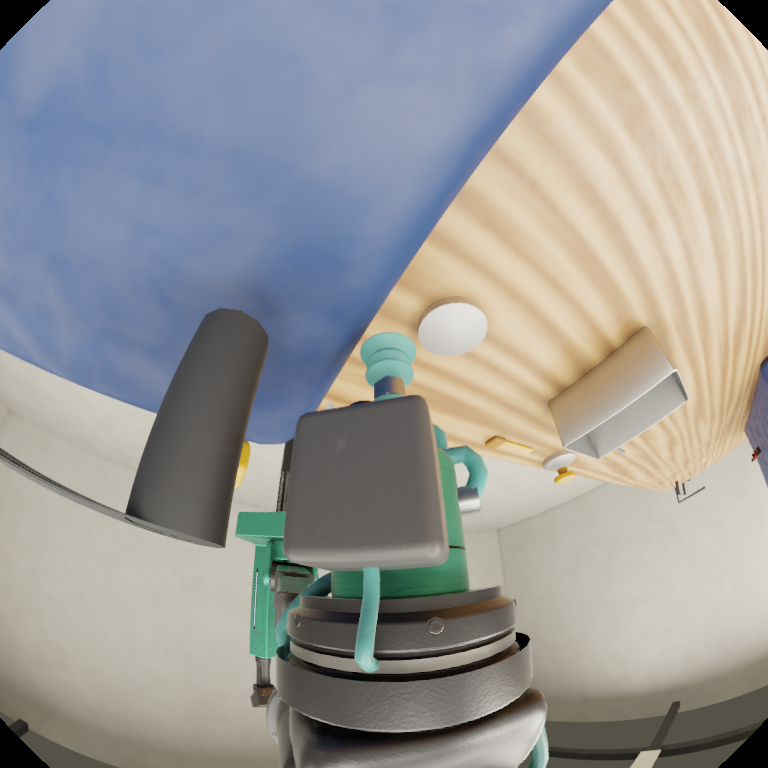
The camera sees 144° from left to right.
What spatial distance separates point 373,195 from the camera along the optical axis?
7.4cm

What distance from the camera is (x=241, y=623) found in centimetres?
263.1

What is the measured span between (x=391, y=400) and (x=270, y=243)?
6.2cm

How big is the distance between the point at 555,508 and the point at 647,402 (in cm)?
545.4

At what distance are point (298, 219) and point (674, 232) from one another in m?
0.423

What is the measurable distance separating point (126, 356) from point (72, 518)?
450.1 centimetres

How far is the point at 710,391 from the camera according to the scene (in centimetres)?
49.3

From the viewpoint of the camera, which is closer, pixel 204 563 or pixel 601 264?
pixel 601 264

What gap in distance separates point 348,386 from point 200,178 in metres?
0.367

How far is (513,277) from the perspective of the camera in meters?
0.292

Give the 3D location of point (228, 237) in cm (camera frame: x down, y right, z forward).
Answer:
(-4.6, -4.9, 8.0)

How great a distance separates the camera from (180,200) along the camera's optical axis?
2.64 inches

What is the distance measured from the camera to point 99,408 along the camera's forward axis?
192.3 centimetres

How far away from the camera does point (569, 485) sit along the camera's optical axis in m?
3.723

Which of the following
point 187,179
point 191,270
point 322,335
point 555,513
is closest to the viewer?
point 187,179

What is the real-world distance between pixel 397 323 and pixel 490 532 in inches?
252.73

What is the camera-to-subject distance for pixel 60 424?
218.1 cm

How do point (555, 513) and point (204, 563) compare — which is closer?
point (204, 563)

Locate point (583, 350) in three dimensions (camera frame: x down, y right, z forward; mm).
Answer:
(-49, 289, 378)

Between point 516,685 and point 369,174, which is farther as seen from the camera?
point 369,174

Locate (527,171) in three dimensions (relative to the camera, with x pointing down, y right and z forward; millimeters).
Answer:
(-186, 125, 202)

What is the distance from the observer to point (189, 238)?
0.254ft

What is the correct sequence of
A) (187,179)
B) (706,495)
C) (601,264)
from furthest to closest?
(706,495)
(601,264)
(187,179)
